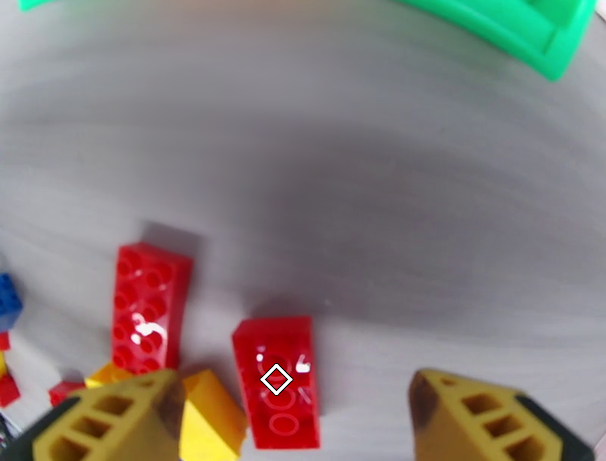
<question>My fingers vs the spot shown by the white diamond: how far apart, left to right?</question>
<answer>12 mm left</answer>
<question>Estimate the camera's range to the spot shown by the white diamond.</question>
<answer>121 mm</answer>
